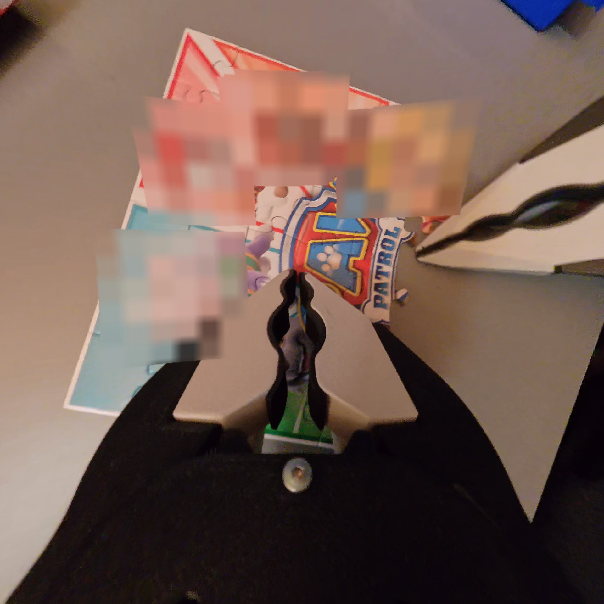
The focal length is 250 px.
i need the depth for pixel x=536, y=309
A rough figure will do. Tell me briefly. About 7in.
Find the depth of pixel x=28, y=304. A rough figure will do. Tell me briefly. It's roughly 5in from the lens.
what's the real distance pixel x=536, y=309 to pixel x=473, y=385
A rough figure will do. Tell me briefly. About 3in, straight-line.
depth from camera for pixel x=350, y=38
A rough figure will do. Tell me briefly. Approximately 7in.
What's the depth of pixel x=381, y=47 in this frame? A rough figure will do. Tell me briefly. The camera is 7in from pixel x=381, y=47.
What is the distance between the camera and pixel x=537, y=3? A rough figure will do. Tell me briefly. That's 8in.
